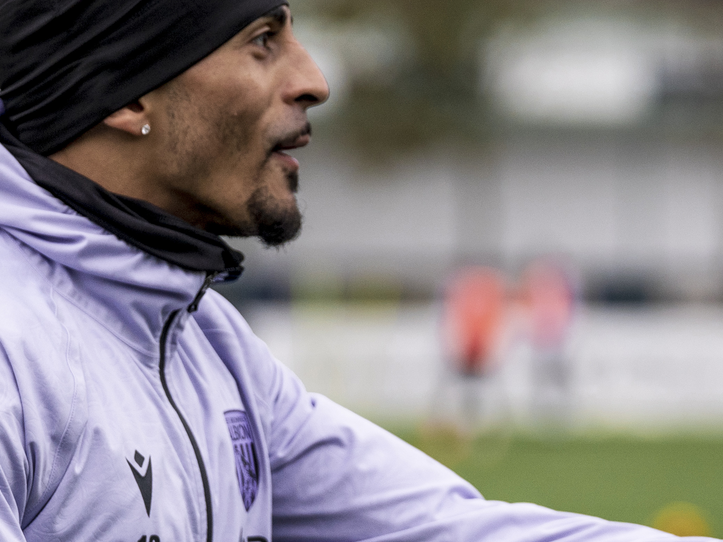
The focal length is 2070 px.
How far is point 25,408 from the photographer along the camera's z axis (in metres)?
2.14

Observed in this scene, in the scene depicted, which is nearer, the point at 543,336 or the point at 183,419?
the point at 183,419

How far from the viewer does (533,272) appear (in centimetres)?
3061

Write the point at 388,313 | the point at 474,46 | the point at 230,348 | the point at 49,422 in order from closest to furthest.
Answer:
1. the point at 49,422
2. the point at 230,348
3. the point at 388,313
4. the point at 474,46

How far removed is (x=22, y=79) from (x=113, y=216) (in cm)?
21

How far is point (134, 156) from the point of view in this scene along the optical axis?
8.03 feet

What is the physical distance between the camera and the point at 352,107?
4213 cm

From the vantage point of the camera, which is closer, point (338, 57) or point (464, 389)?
point (464, 389)

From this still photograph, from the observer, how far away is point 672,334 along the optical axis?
3060cm

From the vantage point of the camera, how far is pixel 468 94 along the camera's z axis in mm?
42766

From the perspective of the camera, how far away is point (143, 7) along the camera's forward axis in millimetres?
2387

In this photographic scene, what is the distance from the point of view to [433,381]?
2960cm

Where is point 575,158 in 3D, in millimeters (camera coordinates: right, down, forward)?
(4521, -2370, 43830)

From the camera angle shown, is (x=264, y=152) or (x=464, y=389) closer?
(x=264, y=152)

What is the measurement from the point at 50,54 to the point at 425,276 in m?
39.4

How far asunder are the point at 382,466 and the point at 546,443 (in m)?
21.8

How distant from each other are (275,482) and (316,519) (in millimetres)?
86

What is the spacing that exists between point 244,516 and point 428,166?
40977mm

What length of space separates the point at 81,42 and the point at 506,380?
27.6 meters

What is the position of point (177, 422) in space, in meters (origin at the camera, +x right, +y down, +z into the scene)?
(-0.21, 0.17, 2.33)

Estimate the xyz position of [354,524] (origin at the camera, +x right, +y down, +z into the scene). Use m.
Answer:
(-0.01, 0.35, 2.82)

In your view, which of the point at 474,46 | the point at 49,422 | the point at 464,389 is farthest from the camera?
the point at 474,46

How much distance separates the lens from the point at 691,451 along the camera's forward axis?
22.8 metres
